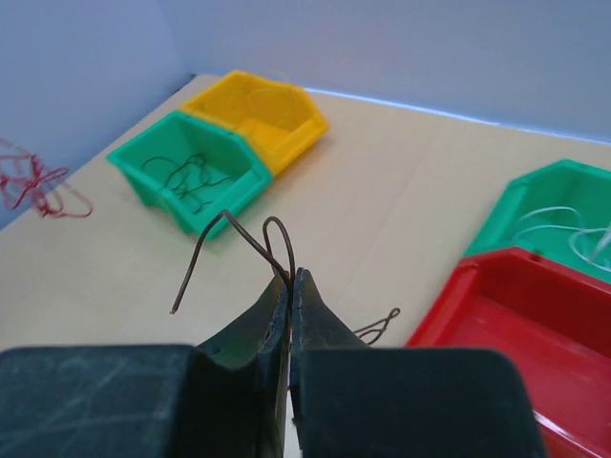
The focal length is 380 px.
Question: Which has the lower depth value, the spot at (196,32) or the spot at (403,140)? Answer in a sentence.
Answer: Looking at the spot at (196,32) and the spot at (403,140), the camera sits closer to the spot at (403,140).

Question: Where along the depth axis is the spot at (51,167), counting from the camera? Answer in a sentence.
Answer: The depth of the spot at (51,167) is 628 mm.

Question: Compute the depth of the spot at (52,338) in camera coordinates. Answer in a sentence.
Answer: Looking through the camera, the spot at (52,338) is about 413 mm away.

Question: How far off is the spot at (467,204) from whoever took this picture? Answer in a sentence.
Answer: The spot at (467,204) lies at roughly 436 mm from the camera.

